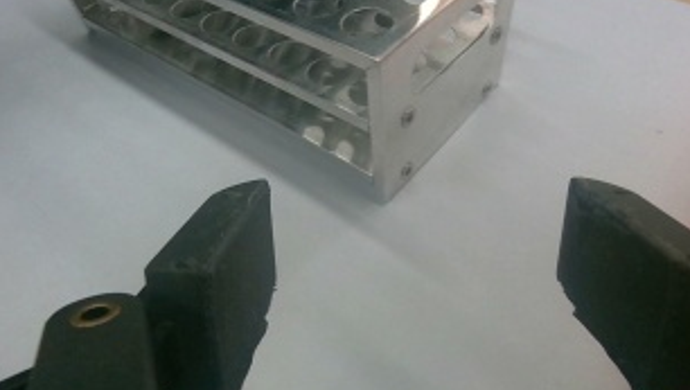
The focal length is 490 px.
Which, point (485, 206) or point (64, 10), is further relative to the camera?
point (64, 10)

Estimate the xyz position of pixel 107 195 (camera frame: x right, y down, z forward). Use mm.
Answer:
(-111, 0, 239)

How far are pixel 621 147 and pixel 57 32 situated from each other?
0.35 metres

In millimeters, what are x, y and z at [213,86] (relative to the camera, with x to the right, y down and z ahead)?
(-68, -56, 265)

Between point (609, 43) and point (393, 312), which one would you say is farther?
point (609, 43)

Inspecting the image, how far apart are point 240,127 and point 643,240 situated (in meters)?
0.22

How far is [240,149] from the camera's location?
0.25 metres

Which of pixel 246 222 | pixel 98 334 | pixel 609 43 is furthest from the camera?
pixel 609 43

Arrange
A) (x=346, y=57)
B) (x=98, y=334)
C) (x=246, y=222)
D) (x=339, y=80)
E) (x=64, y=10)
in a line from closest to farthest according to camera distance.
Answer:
(x=98, y=334) < (x=246, y=222) < (x=346, y=57) < (x=339, y=80) < (x=64, y=10)

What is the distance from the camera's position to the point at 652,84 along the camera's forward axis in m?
0.25

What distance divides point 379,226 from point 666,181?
131 mm

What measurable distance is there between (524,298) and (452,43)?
0.353ft

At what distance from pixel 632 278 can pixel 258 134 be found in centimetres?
20.6

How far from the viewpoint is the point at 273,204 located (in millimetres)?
225

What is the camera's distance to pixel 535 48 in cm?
27.9

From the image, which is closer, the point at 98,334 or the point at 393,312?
the point at 98,334

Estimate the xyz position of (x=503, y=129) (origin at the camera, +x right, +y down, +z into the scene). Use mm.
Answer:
(79, -32, 240)

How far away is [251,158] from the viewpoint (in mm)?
245

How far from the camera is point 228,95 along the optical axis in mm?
257

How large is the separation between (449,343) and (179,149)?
0.16 m

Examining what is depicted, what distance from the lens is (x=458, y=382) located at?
0.16 metres

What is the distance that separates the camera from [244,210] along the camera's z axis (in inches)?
3.54

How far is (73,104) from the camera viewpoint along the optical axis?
285 millimetres
